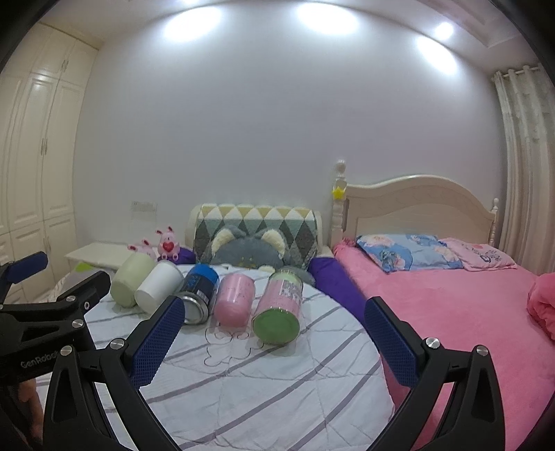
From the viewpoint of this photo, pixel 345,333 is 293 mm away.
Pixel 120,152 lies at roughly 1189 mm from the camera.
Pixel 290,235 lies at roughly 1096 mm from the camera.
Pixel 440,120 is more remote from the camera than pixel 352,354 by 794 mm.
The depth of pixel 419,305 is 590 mm.
